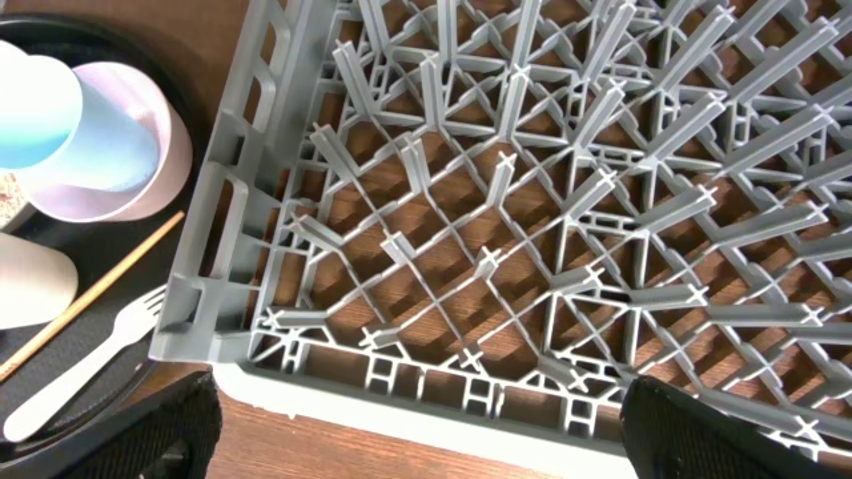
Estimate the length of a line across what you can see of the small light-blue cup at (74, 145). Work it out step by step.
Physical span: about 7.0 cm
Edges: (69, 184), (83, 84)
Span in the image = sqrt((83 - 69)^2 + (184 - 84)^2) = 101 px
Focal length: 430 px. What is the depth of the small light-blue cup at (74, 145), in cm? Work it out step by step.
Depth = focal length * physical span / span in the image = 430 * 7.0 / 101 = 29.8 cm
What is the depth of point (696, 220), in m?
0.310
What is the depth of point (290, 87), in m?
0.305
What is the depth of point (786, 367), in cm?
29.0
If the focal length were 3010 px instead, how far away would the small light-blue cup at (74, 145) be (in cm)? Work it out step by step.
Depth = focal length * physical span / span in the image = 3010 * 7.0 / 101 = 208.6 cm
